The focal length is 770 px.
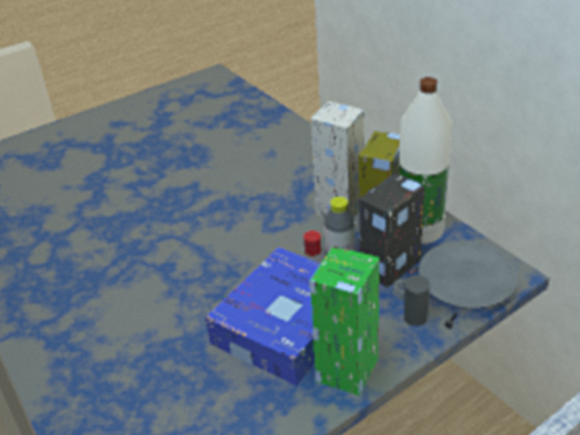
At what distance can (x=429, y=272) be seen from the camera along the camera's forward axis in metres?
1.322

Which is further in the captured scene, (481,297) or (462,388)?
(462,388)

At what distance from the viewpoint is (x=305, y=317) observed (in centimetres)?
118.7

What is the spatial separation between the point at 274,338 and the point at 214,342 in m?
0.122

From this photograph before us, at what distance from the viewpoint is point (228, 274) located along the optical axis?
4.500 feet

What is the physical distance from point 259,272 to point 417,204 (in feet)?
0.932

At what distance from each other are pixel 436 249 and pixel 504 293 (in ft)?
0.508

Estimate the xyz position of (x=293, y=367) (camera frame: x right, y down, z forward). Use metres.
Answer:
(0.005, 0.222, 1.138)

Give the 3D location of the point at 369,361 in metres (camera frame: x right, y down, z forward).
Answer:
(0.120, 0.217, 1.146)

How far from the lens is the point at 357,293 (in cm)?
100.9

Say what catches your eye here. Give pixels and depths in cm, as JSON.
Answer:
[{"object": "box", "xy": [392, 226], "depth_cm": 123.9}, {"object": "plate", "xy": [469, 274], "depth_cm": 132.2}]

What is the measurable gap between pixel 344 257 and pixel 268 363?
0.224m

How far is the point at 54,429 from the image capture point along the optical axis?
3.729ft

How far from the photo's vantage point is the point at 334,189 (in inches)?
56.21

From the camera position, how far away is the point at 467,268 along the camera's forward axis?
133.5 centimetres

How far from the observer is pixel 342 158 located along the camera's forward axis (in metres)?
1.373
